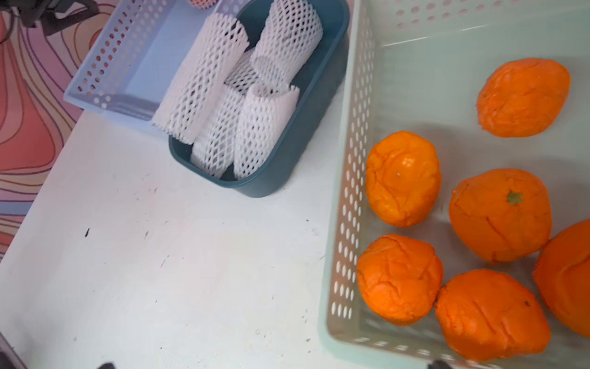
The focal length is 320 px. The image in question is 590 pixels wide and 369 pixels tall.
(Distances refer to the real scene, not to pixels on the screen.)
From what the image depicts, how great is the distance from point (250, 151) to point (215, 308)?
17.1 centimetres

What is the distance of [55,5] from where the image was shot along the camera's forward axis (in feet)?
1.126

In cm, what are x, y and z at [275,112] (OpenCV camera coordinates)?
(-2.0, -6.6, 31.6)

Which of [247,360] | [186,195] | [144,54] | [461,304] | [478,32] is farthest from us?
[144,54]

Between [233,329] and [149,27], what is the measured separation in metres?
0.551

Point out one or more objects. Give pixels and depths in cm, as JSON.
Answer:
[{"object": "green basket", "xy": [347, 163], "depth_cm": 27.9}]

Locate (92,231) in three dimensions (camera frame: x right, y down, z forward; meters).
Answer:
(-0.320, 0.070, 0.477)

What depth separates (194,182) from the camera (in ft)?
1.430

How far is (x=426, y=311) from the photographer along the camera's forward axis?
0.788 ft

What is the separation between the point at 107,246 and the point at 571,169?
548 millimetres

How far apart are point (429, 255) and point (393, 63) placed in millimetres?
230

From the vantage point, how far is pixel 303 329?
30.8cm

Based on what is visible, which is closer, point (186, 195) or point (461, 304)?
point (461, 304)

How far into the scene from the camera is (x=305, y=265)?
333 mm

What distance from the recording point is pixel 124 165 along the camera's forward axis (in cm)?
50.7

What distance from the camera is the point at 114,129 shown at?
557 millimetres

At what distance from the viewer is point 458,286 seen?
0.760ft

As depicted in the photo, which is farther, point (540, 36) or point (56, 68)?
point (56, 68)
